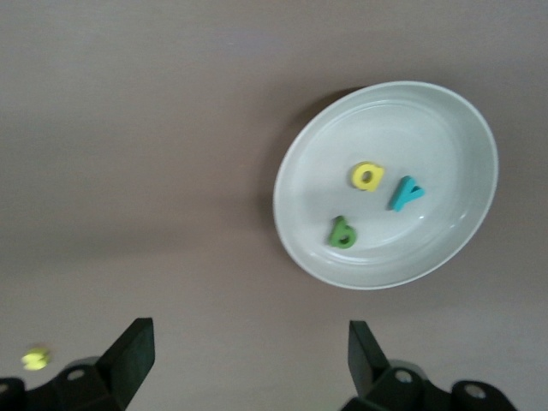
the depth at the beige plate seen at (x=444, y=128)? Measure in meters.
Around 0.284 m
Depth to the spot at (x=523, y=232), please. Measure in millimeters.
Around 349 mm
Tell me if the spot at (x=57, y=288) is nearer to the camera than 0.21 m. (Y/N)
N
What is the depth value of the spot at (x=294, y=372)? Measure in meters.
Around 0.423 m
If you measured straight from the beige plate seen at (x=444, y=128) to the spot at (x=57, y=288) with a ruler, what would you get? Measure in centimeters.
Around 40.7 cm
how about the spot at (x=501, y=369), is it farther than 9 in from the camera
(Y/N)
Y
